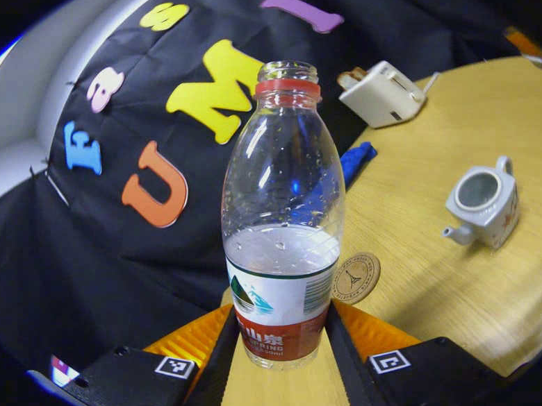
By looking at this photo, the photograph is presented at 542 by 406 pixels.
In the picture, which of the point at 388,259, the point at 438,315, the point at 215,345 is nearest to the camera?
the point at 215,345

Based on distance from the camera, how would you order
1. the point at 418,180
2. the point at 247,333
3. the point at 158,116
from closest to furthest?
1. the point at 247,333
2. the point at 418,180
3. the point at 158,116

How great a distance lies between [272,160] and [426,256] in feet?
0.803

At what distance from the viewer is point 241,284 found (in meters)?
0.098

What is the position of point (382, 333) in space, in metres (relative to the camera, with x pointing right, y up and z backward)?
(0.056, -0.075, -0.083)

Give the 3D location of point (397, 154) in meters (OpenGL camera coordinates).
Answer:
(0.285, 0.129, -0.433)

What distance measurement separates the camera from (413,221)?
0.903 feet

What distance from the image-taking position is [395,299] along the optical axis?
20.8cm

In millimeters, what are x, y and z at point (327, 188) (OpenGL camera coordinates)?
(24, 7, -91)

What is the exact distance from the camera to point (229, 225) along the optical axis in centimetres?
9.8

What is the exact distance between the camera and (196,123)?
0.642m

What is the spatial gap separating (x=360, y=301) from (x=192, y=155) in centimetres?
64.5

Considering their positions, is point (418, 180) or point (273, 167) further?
point (418, 180)

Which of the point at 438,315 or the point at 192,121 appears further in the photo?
the point at 192,121

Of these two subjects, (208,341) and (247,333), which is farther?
(247,333)

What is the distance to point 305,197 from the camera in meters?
0.087

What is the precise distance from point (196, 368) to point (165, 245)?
0.784 meters

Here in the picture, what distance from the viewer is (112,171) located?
2.303ft

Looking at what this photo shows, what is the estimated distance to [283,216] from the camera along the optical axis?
0.288 ft

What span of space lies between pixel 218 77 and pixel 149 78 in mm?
287

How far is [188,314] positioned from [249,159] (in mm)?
895

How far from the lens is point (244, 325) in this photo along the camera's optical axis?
108 millimetres

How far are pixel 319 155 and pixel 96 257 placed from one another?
99.9 centimetres
